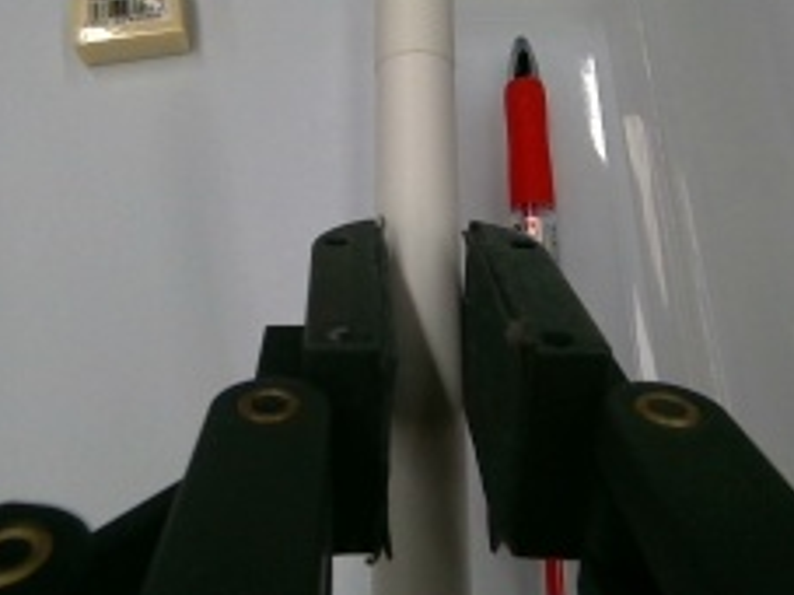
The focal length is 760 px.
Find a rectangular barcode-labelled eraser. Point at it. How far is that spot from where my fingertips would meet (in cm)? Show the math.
Where the fingertips would meet: at (405, 271), depth ≈ 11.2 cm
Rectangular barcode-labelled eraser: at (127, 8), depth ≈ 22.3 cm
Forward = object depth − fingertip depth = 22.3 − 11.2 = 11.1 cm
Right of the fingertips ≈ -7.3 cm
Down from the fingertips ≈ -7.1 cm
Straight-line distance = √(forward² + right² + down²) = √(11.1² + (-7.3)² + (-7.1)²) = 15.1 cm
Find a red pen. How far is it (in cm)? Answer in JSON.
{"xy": [529, 152], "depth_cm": 20.4}
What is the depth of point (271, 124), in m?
0.222
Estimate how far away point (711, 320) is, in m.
0.197
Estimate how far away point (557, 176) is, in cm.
21.4
